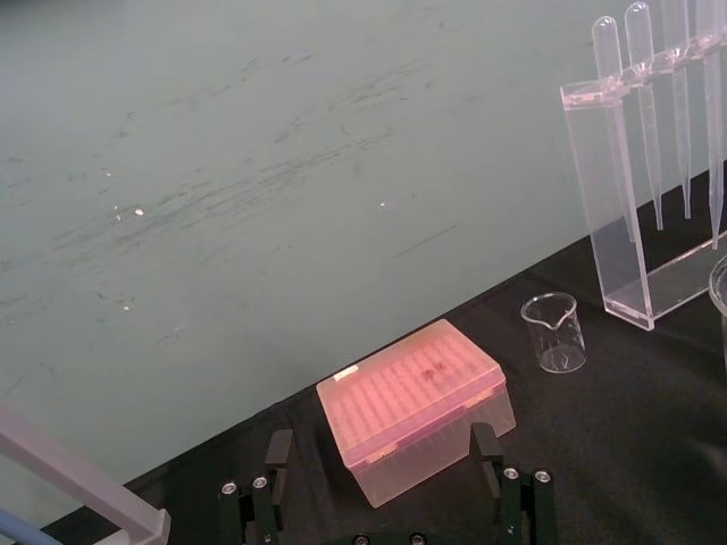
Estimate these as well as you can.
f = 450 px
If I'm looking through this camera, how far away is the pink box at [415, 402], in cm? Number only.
30.1
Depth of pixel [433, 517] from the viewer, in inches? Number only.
11.0
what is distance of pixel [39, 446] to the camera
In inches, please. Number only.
12.2
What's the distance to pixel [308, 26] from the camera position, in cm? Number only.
56.7
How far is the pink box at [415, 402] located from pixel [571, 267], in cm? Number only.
24.8
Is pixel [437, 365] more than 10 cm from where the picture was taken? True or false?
True.
